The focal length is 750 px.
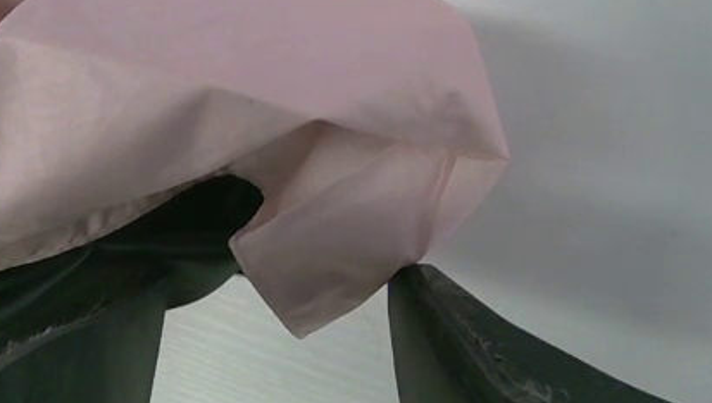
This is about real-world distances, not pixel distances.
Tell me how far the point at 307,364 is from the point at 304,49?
0.458ft

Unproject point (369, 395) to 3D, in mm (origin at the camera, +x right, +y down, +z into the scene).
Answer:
(3, 56, 219)

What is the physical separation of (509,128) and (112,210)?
4.46 inches

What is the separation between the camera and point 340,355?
0.22 meters

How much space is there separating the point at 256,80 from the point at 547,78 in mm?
110

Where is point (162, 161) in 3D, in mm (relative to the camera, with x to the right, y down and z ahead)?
(-25, -5, 93)

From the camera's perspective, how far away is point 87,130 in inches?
3.46

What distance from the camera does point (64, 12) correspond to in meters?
0.09

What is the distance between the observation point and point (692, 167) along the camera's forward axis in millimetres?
184

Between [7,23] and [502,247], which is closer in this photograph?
[7,23]

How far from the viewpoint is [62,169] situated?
8.9cm

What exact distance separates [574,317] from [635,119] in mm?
53

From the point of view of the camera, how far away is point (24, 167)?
88mm

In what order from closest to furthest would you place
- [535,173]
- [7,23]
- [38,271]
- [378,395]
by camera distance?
[7,23]
[38,271]
[535,173]
[378,395]

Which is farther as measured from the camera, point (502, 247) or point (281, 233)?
point (502, 247)

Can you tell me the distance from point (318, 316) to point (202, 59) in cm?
5.6

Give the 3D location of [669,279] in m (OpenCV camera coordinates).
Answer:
(0.077, 0.019, 0.192)

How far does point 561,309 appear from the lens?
0.20 meters

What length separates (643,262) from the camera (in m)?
0.19

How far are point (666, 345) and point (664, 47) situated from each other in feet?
0.25

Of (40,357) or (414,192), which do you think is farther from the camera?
(414,192)

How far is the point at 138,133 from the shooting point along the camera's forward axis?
0.293 feet

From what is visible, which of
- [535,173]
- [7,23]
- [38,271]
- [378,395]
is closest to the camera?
[7,23]
